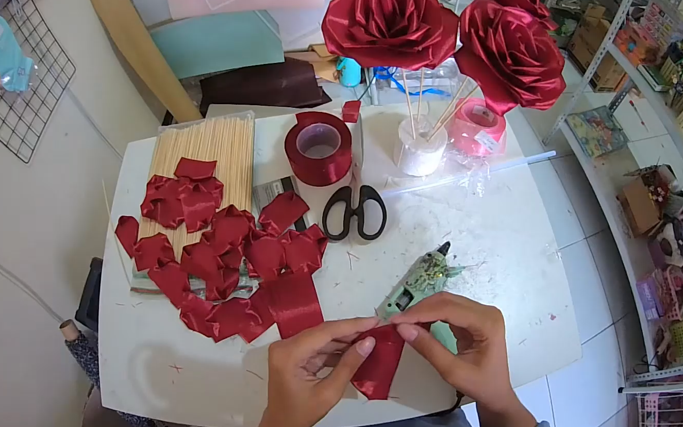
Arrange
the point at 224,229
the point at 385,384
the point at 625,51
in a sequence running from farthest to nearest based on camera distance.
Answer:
the point at 625,51, the point at 224,229, the point at 385,384

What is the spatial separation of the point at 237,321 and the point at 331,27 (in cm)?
29.1

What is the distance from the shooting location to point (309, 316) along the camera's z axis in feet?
1.035

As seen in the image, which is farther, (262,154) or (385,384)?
(262,154)

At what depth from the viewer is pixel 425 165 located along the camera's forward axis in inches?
13.59

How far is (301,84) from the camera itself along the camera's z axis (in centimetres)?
129.6

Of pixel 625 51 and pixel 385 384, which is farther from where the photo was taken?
pixel 625 51

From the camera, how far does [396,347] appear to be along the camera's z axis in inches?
8.87

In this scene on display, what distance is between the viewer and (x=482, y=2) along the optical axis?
0.163 meters

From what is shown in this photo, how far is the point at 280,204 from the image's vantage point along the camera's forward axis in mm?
367

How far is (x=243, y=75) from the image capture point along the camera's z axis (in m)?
1.288

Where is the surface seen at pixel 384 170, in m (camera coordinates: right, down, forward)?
(0.054, -0.052, 0.388)

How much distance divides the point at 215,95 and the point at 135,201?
1.092 metres

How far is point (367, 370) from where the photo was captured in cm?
23.3

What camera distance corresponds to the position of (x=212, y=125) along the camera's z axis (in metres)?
0.402

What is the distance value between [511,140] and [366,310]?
30.3cm

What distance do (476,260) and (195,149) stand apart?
377 mm

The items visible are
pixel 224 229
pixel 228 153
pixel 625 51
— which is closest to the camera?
pixel 224 229

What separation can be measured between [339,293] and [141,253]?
0.235 metres

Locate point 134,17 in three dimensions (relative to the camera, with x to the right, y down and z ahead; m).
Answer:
(-0.734, -0.666, 0.774)

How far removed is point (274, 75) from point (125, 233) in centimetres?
114.1

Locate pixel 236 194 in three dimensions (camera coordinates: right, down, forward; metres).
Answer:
(-0.124, -0.021, 0.364)
